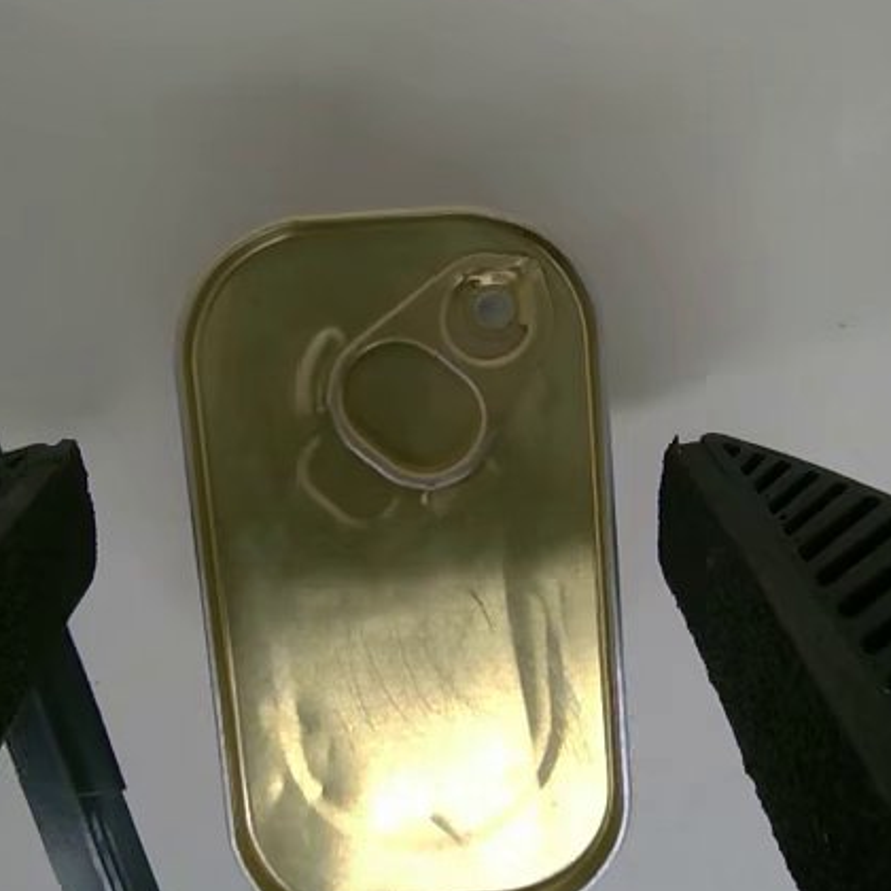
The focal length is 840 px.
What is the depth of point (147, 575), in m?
0.16
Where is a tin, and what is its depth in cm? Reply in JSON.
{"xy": [416, 688], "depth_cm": 11.6}
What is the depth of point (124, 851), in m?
0.17
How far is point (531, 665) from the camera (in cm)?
11.5
